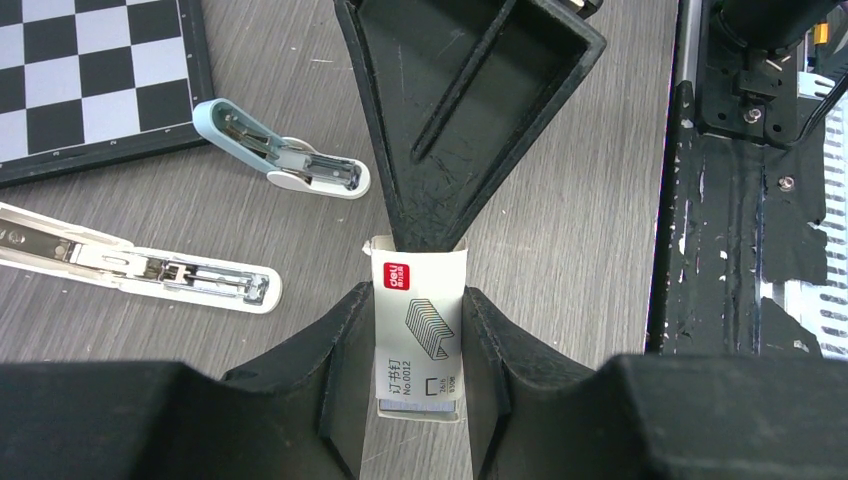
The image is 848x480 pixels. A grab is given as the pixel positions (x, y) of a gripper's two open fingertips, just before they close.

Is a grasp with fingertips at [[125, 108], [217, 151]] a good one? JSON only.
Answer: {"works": false, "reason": "finger_hits_object"}

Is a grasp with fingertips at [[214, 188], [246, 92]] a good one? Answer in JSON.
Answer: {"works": true}

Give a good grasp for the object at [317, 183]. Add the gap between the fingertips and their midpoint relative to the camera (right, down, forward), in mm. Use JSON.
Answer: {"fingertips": [[247, 173], [259, 110]], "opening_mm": 43, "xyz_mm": [-105, -62, 265]}

